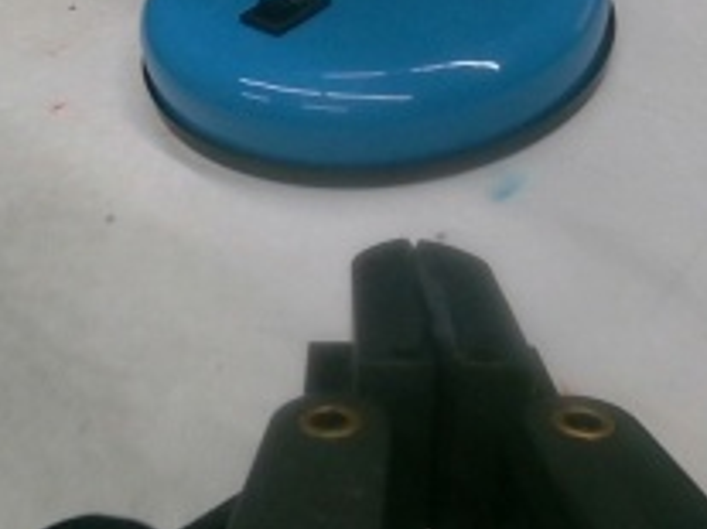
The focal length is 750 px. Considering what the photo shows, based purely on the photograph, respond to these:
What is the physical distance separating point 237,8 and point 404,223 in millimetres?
81

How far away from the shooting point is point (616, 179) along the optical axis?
18.2 cm

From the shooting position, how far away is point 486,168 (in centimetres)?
19.0

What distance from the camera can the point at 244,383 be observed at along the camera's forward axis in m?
0.154

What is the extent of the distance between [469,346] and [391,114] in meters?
0.110

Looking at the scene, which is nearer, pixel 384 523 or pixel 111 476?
pixel 384 523

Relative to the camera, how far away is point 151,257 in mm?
181

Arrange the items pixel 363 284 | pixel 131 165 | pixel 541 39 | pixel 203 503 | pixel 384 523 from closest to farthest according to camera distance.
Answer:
pixel 384 523, pixel 363 284, pixel 203 503, pixel 541 39, pixel 131 165

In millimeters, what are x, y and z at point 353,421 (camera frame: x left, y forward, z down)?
(0, 72, 15)

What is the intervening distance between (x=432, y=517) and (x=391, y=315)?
2.3 cm

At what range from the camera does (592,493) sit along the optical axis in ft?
0.202

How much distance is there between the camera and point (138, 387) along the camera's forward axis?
15.5 centimetres

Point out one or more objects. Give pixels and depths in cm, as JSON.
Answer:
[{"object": "small black rocker switch", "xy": [285, 8], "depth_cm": 20.3}]

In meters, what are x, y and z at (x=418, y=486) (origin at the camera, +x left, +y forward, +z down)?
(-0.007, 0.080, 0.024)

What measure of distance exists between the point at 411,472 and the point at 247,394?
77mm

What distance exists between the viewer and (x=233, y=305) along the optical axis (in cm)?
16.8

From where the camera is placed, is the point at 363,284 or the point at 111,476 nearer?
the point at 363,284

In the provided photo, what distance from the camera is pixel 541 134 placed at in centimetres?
19.6
